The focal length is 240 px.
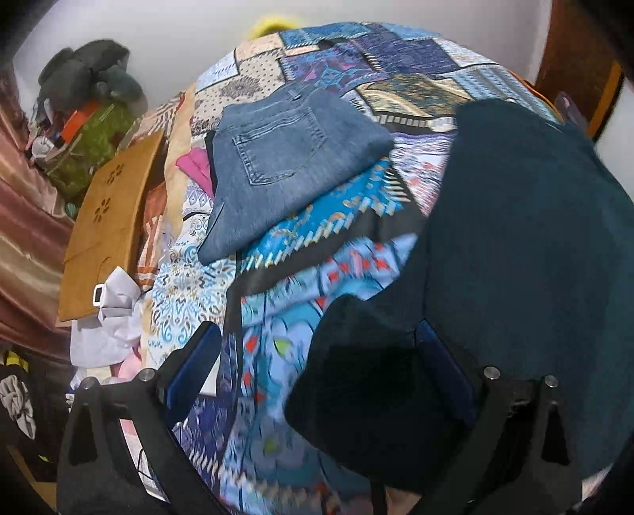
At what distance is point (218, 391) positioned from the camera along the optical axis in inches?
7.66

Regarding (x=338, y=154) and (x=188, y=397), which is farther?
(x=338, y=154)

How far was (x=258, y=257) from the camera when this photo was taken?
0.241 m

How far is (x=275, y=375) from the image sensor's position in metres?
0.160

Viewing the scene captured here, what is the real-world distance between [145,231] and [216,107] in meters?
0.299

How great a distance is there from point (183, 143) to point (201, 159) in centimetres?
10.7

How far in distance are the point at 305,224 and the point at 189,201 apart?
222 millimetres

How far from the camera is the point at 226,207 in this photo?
272 millimetres

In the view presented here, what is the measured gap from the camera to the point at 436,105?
0.289m

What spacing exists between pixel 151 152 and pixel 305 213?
1.721 feet

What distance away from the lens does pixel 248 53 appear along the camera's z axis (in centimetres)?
46.5

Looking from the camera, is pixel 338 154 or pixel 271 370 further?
pixel 338 154

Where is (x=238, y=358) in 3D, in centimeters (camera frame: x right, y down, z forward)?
(-7.3, 9.4, 20.1)

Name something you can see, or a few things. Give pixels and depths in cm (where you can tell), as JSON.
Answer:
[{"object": "wooden board", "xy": [111, 221], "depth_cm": 39.5}, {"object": "cluttered green bag", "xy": [87, 138]}, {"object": "pants", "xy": [515, 237]}]

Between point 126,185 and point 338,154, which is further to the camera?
point 126,185

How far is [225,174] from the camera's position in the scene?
11.51 inches

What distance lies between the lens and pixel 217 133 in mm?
326

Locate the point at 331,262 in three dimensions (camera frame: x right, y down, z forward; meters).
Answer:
(0.010, 0.005, 0.178)
